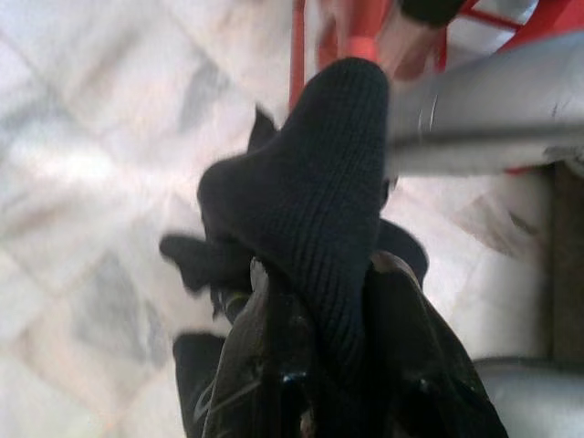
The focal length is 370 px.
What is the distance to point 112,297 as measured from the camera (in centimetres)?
75.7

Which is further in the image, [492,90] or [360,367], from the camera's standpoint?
[492,90]

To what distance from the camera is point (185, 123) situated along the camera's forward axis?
850mm

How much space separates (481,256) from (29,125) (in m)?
1.094

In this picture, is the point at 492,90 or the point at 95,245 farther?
the point at 95,245

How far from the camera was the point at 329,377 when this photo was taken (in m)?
0.061

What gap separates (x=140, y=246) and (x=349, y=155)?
79.2 centimetres

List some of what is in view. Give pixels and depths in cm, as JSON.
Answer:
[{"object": "ribbed black garment", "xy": [315, 210], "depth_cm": 6.7}]

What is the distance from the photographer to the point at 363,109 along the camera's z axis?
0.242 feet

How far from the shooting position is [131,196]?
79.7 cm

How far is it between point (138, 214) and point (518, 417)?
75.4 cm

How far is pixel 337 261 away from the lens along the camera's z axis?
0.063 meters

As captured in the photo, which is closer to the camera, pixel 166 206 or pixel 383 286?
pixel 383 286

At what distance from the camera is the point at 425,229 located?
0.927m

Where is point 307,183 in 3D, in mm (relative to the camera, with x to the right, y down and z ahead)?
(2, -7, 69)

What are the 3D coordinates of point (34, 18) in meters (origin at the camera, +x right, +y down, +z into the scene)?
(-0.585, -0.452, 0.825)

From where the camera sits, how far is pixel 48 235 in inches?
29.75

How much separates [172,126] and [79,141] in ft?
0.649
